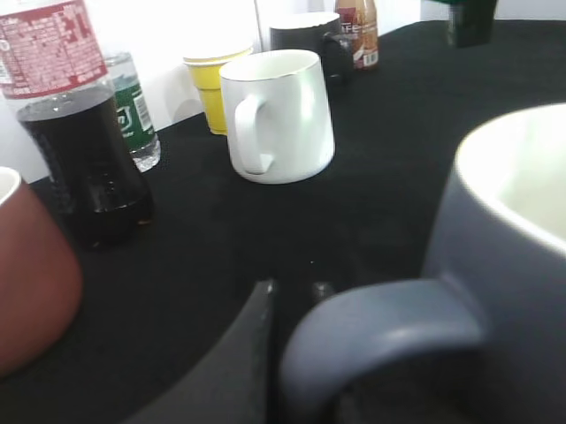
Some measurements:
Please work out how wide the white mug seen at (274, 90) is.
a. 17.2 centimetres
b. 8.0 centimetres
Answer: b
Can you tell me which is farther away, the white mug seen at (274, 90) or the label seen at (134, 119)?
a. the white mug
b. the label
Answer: b
